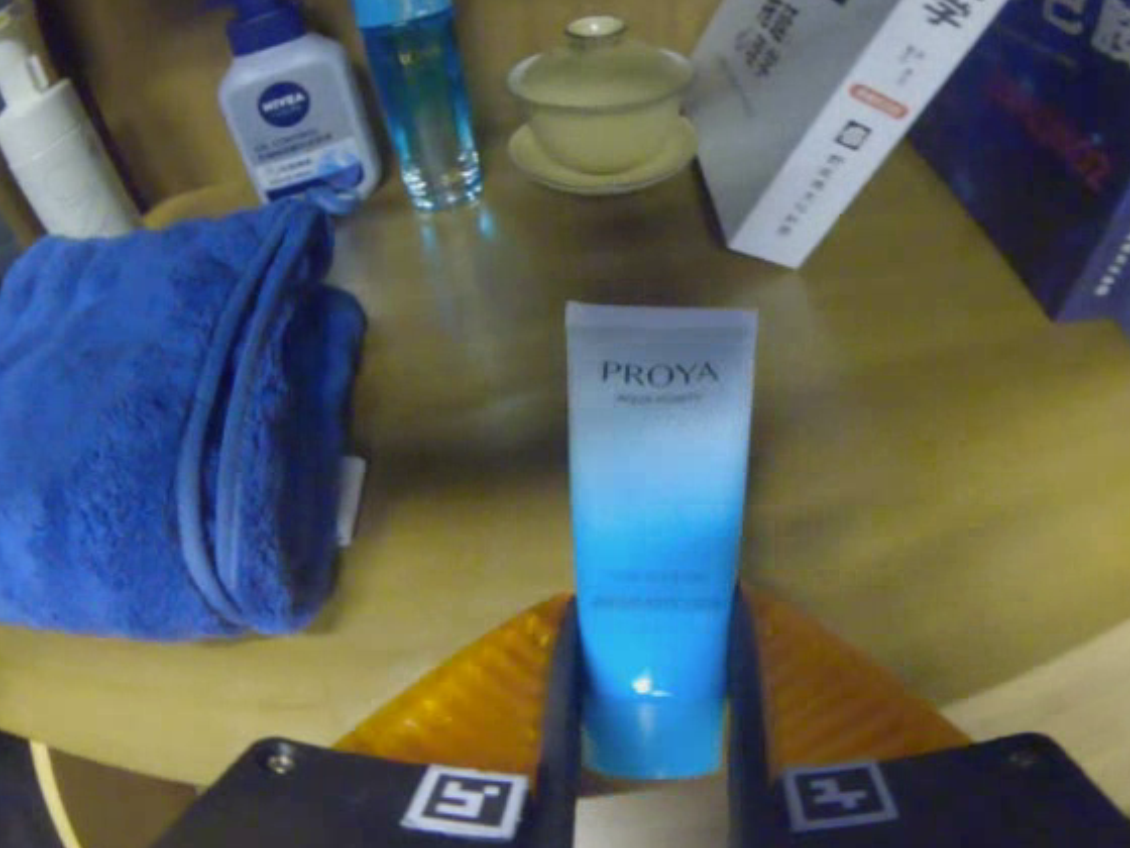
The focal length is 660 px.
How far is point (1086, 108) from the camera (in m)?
0.190
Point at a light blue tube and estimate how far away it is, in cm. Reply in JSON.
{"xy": [658, 360], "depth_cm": 11.8}
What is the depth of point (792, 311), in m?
0.241
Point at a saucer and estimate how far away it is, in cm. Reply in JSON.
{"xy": [658, 168], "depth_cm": 27.9}
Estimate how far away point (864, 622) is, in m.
0.160
